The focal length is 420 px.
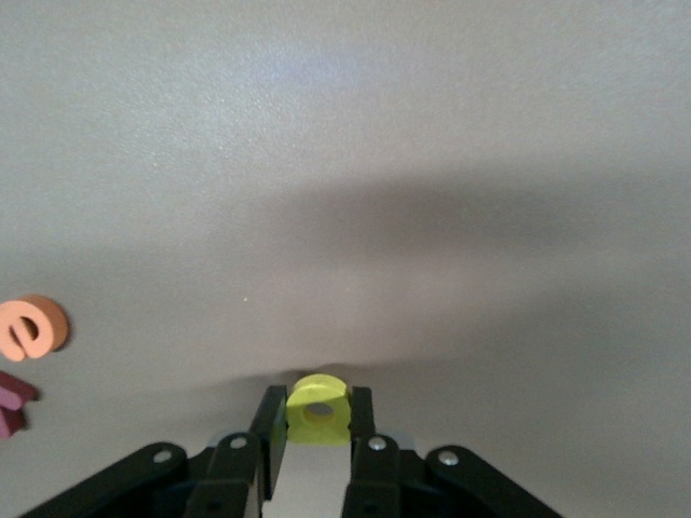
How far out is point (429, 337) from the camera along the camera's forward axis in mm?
167

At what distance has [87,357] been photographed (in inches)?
6.90

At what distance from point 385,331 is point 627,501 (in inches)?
5.22

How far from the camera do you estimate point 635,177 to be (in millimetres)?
150

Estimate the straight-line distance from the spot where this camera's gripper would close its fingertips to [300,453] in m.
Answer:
0.033

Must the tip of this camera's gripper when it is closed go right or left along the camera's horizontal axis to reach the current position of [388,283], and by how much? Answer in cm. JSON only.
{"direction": "right", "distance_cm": 2.6}

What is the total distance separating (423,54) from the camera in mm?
143

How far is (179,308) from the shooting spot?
6.64 inches

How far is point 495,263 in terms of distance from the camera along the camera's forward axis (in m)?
0.159

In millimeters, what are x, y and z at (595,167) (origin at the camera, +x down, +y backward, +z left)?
(-34, -150, -89)

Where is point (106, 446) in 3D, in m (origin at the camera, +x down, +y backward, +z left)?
(0.083, -0.185, 0.108)

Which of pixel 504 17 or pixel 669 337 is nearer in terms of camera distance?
pixel 504 17

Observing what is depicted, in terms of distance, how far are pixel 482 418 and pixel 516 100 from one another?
0.413 feet

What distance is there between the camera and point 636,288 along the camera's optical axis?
6.29 inches

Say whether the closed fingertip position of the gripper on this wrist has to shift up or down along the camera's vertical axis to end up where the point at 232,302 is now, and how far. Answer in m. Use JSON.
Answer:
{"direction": "up", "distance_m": 0.043}

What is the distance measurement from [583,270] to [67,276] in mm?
204

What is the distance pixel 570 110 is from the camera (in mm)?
146

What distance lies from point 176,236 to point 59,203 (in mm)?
47

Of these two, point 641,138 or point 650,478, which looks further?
point 650,478

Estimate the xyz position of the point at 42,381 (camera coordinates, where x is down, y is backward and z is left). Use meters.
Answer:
(0.052, -0.179, 0.132)

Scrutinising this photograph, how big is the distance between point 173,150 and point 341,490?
0.160m

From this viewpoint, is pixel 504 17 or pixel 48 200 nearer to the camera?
pixel 504 17

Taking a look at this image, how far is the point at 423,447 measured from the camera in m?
0.179

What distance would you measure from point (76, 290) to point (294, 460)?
0.381ft

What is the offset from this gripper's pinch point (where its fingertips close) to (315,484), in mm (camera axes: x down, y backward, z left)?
(40, -22, 4)
